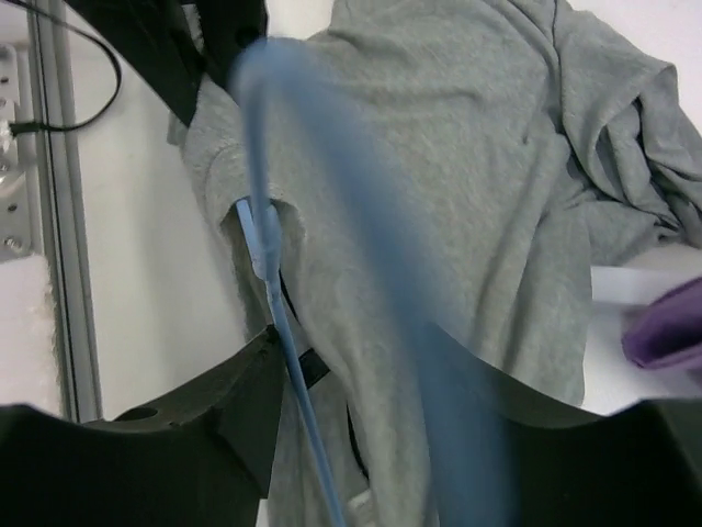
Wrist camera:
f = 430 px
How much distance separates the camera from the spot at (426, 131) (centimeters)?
36.0 centimeters.

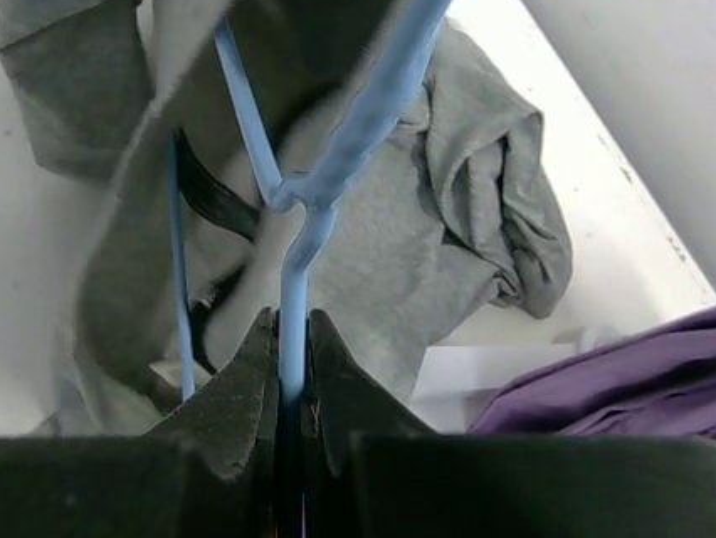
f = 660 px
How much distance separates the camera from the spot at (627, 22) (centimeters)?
66.2 centimeters.

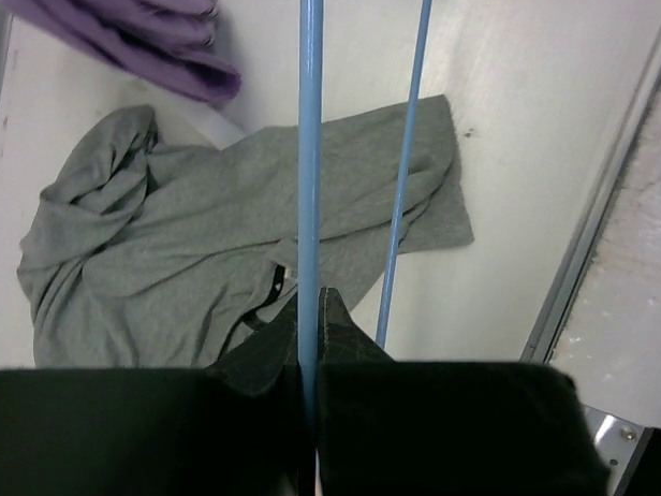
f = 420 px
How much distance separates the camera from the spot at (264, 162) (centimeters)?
41.8 centimeters.

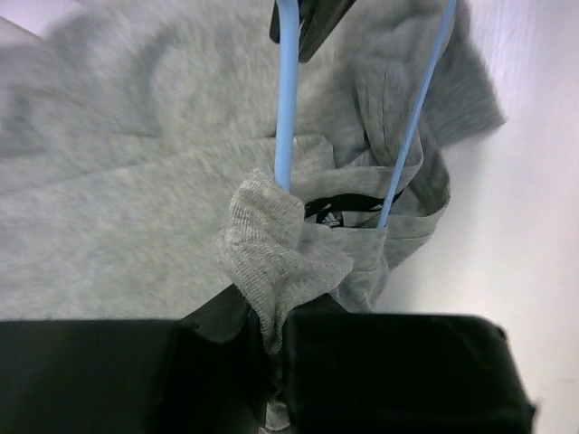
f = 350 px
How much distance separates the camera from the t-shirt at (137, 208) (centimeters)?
22.4 centimeters.

